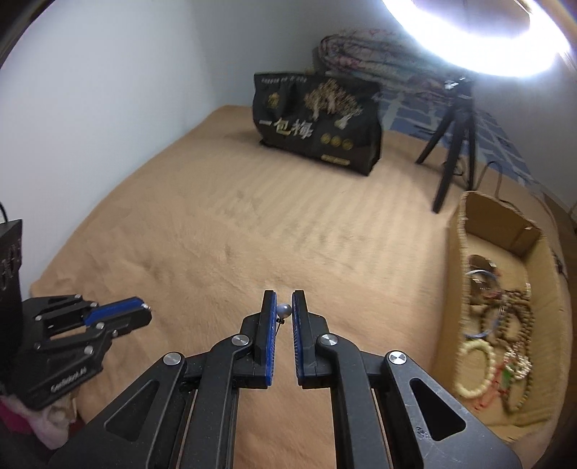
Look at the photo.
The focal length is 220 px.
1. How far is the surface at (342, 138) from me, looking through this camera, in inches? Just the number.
12.0
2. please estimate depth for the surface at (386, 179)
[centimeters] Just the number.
31.8
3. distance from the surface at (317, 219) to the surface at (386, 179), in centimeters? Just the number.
14.7
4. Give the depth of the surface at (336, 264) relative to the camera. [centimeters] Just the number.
23.2
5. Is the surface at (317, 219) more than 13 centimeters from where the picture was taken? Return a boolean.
true
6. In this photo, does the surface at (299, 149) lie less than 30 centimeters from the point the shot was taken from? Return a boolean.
false
